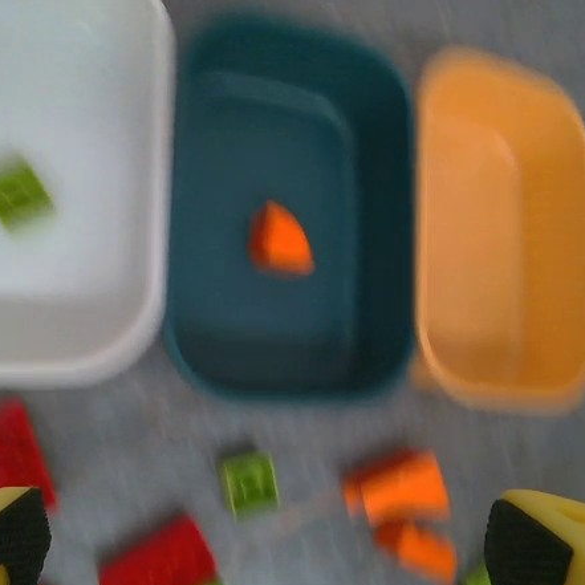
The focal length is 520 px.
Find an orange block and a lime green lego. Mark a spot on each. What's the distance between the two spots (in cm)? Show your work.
Orange block: at (280, 248), depth ≈ 34.1 cm
Lime green lego: at (15, 191), depth ≈ 29.9 cm
Difference in the image plane ≈ 15.7 cm
Depth difference = 34.1 - 29.9 = 4.2 cm
Straight-line distance = sqrt(difference in the image plane^2 + depth difference^2) = sqrt(15.7^2 + 4.2^2) = 16.3 cm
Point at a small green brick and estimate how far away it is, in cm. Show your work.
Location: (250, 484)
Edges: (224, 490), (275, 477)
Span in the image = sqrt((275 - 224)^2 + (490 - 477)^2) = 53 px
True span ≈ 3.5 cm
Distance = focal length * true span / span in the image = 520 * 3.5 / 53 = 34.3 cm
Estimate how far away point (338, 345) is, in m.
0.38
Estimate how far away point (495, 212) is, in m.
0.45
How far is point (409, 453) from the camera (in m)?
0.39
